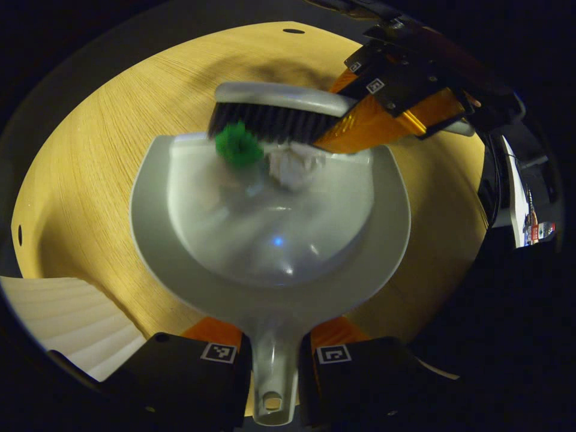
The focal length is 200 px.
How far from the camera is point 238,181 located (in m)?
0.150

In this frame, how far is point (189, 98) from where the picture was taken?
161 millimetres

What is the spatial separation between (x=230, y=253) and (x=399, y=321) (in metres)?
0.217

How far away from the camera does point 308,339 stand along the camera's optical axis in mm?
81

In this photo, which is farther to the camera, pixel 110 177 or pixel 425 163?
pixel 425 163

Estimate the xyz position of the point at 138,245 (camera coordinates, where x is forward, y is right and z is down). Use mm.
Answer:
(96, -98, 22)

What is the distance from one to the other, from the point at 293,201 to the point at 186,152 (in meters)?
0.107

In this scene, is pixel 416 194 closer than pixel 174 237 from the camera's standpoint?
No

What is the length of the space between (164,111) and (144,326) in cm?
26.8

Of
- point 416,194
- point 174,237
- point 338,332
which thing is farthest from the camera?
point 416,194

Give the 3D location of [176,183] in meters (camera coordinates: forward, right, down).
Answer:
(0.143, -0.095, -0.033)

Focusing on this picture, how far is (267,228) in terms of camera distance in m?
0.149

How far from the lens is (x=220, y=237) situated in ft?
0.469

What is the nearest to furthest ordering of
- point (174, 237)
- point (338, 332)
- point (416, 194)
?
point (338, 332) → point (174, 237) → point (416, 194)

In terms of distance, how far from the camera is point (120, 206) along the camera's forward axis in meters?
0.134

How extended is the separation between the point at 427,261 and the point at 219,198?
246 mm

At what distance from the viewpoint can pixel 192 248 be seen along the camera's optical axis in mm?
138

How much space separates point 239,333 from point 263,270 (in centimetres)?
6.4

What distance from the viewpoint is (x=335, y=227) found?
0.156m

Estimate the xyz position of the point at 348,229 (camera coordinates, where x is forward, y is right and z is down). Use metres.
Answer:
(0.157, 0.052, 0.013)

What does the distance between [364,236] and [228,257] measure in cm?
11.4

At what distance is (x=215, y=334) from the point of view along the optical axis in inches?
3.15
